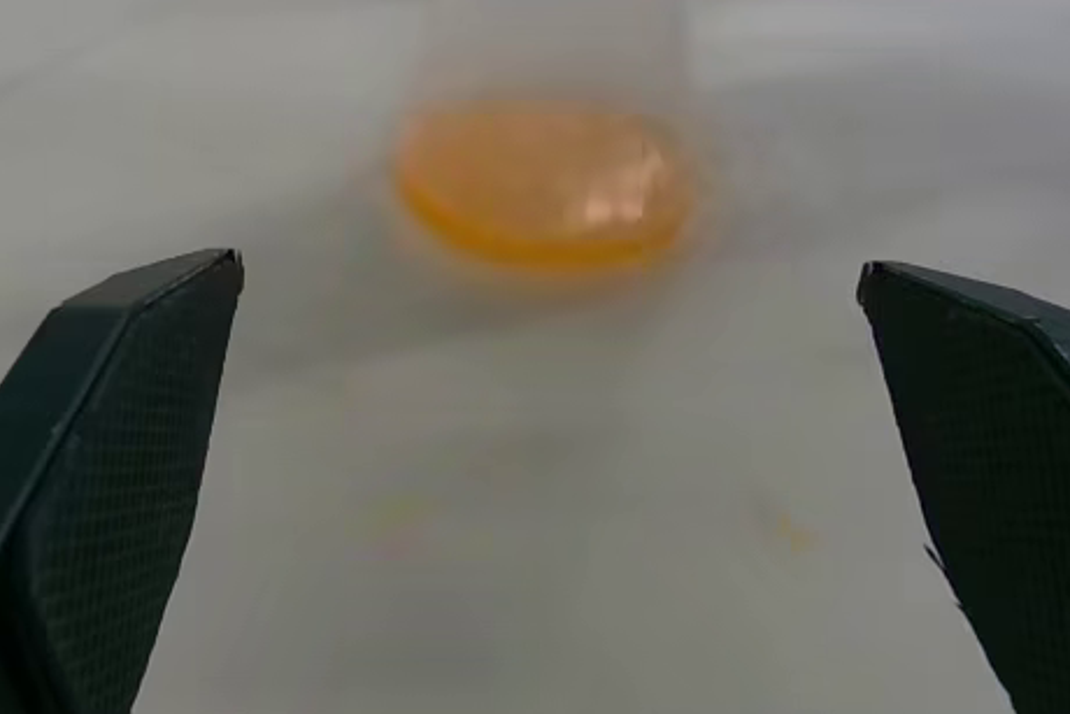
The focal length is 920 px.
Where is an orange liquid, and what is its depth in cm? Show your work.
Location: (624, 196)
Edge pixels: (396, 184), (694, 184)
Size in the image = 694 − 396 = 298 px
True size ≈ 8.3 cm
Depth = focal length × true size ÷ size in the image = 920 × 8.3 ÷ 298 = 25.6 cm
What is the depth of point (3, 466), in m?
0.060
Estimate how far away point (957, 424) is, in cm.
8.2
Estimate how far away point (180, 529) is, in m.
0.082
